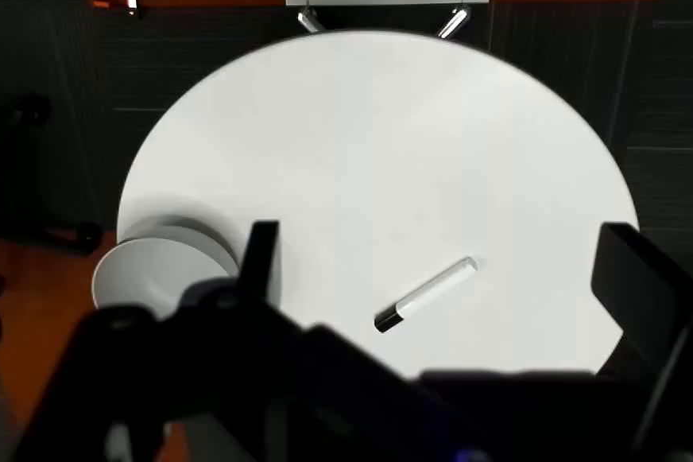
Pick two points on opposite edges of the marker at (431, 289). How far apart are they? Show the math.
Actual size ≈ 14.0 cm
Edges: (375, 326), (475, 261)
Size in pixels = √((475 - 375)² + (326 - 261)²) = 119 px
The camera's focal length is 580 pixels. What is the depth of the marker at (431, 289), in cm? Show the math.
Depth = focal length · actual size / size in pixels = 580 · 14.0 / 119 = 68.2 cm
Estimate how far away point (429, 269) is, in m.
0.670
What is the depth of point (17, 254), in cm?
175.4
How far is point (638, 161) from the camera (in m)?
1.423
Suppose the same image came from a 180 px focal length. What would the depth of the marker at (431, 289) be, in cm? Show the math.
Depth = focal length · actual size / size in pixels = 180 · 14.0 / 119 = 21.2 cm
